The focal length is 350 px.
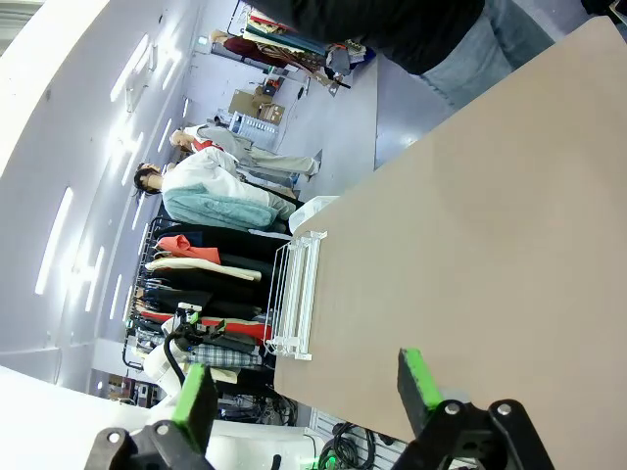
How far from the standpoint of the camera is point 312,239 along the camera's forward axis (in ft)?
3.902

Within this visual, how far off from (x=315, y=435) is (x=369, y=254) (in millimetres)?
590

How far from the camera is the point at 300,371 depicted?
103.6 centimetres

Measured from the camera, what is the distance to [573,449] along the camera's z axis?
27.2 centimetres

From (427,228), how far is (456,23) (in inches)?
17.81

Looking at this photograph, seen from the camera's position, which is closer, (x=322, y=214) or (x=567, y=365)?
(x=567, y=365)

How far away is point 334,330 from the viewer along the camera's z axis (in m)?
0.899

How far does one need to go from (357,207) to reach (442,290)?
0.438 meters

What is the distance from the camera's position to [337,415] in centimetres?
76.9

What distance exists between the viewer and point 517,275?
433 mm

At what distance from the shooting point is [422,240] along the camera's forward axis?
0.657 meters

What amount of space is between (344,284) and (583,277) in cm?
62.8

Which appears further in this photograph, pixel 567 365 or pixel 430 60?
pixel 430 60

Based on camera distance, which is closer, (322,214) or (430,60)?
(430,60)

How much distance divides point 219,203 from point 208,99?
161.94 inches

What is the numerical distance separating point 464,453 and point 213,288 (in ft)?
5.154

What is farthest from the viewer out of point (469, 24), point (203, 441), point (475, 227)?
point (469, 24)

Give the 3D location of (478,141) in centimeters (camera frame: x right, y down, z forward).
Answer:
(29.1, -17.8, 56.6)

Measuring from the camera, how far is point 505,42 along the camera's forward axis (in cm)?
65.6

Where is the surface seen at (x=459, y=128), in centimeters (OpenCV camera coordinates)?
(28.0, -21.7, 61.9)

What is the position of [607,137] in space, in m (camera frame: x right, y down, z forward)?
(0.372, -0.132, 0.324)

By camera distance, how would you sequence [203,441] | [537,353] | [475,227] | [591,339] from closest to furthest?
[203,441] < [591,339] < [537,353] < [475,227]

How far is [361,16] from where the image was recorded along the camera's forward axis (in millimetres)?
597
